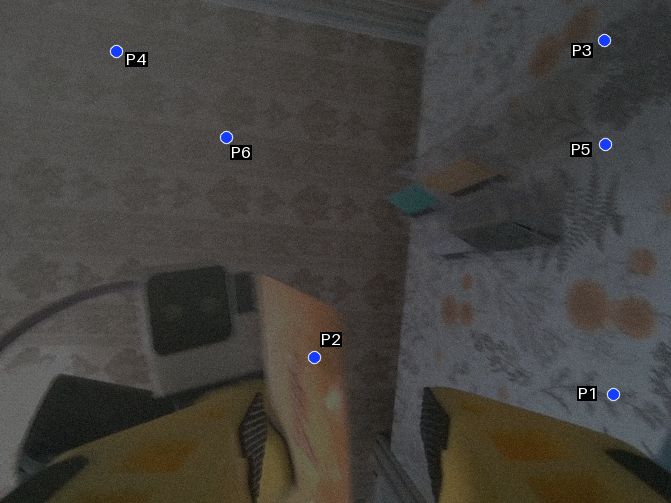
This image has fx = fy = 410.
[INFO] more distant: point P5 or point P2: point P5
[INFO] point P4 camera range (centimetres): 60.5
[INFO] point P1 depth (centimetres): 29.9
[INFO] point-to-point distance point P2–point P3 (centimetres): 36.8
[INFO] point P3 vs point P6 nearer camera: point P3
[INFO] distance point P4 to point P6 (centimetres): 19.9
